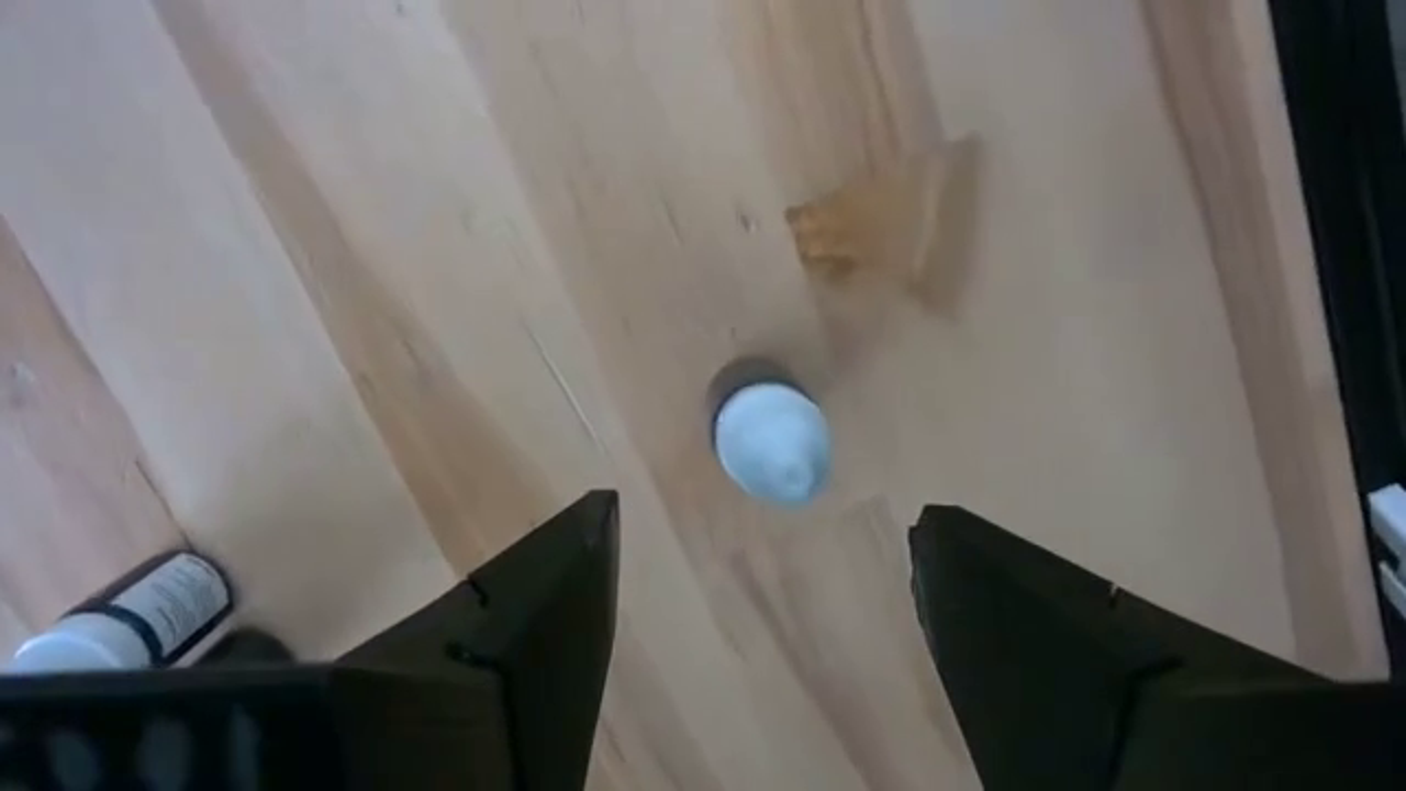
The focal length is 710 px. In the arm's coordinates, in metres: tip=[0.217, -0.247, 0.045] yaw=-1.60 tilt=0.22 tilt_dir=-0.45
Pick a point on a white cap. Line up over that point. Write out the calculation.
White cap: at (770, 442)
Spot straight below the gripper: (740, 465)
Offset right in the image ≈ 0.000 m
Offset up in the image ≈ 0.013 m
Image right, in the arm's axes = (cos(yaw), sin(yaw)) = (cos(-1.60), sin(-1.60)) = (-0.029, -1.000)
Image up, in the arm's axes = (-sin(yaw), cos(yaw)) = (1.000, -0.029)
Move = offset right × image right + offset up × image up = 0.000 × (-0.029, -1.000) + 0.013 × (1.000, -0.029) = (0.013, 0.000) m
Target = tip + move = (0.217, -0.247) + (0.013, 0.000) = (0.230, -0.247) m
Length of the move = √(0.013² + 0.000²) = 0.013 m
Lined up before the move (within 0.02 m)? 0.013 < 0.02, so yes
